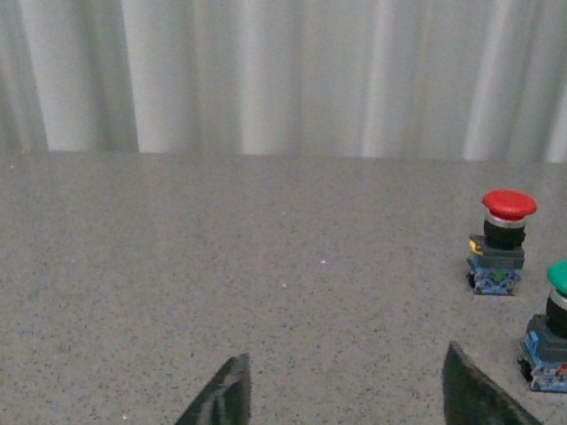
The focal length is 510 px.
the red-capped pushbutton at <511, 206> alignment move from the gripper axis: right: 5.9 in, then down: 3.1 in
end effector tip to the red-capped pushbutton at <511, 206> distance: 12.1 in
